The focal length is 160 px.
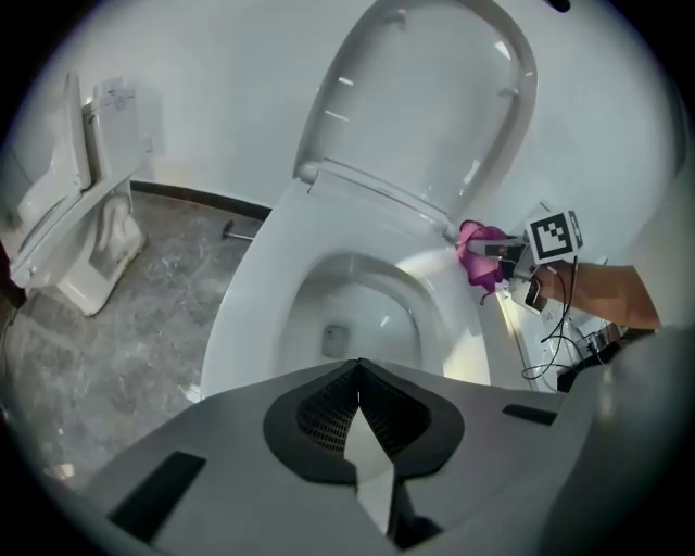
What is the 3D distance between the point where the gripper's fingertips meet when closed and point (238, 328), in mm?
114

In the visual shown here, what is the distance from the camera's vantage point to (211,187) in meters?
0.658

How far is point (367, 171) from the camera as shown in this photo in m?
0.310

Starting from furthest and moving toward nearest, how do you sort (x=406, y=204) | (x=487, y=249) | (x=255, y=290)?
(x=406, y=204), (x=487, y=249), (x=255, y=290)

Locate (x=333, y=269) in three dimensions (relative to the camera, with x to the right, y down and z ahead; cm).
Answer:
(-4.2, -1.6, 32.9)

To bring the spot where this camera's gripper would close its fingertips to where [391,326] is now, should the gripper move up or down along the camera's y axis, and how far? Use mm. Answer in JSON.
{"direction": "down", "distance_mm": 68}

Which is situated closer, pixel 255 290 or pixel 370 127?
pixel 255 290

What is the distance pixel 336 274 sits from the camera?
0.347 meters

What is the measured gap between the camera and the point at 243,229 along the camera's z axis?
0.748 meters

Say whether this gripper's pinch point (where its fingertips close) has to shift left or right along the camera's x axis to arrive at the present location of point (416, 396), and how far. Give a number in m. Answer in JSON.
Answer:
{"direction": "right", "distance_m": 0.018}

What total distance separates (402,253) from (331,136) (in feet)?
0.876

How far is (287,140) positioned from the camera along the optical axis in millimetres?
515

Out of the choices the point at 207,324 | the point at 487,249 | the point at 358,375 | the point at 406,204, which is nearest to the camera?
the point at 358,375

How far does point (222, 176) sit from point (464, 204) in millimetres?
1029

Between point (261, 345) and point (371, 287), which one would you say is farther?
point (371, 287)

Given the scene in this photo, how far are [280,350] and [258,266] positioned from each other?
9.2cm

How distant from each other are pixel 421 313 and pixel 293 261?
0.861 feet

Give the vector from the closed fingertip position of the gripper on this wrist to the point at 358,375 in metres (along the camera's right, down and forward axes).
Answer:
(-0.005, 0.011, -0.011)

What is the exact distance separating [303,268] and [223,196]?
0.931 metres

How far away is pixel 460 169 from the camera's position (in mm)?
289

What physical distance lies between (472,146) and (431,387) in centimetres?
43.6

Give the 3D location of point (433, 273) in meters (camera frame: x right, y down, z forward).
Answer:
(0.145, -0.009, 0.288)

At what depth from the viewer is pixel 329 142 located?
0.885ft

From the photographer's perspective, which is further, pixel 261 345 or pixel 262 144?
pixel 262 144

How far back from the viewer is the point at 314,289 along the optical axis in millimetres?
378

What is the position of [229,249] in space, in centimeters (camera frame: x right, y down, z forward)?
(-58.4, -13.4, 65.7)

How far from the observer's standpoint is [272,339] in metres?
0.138
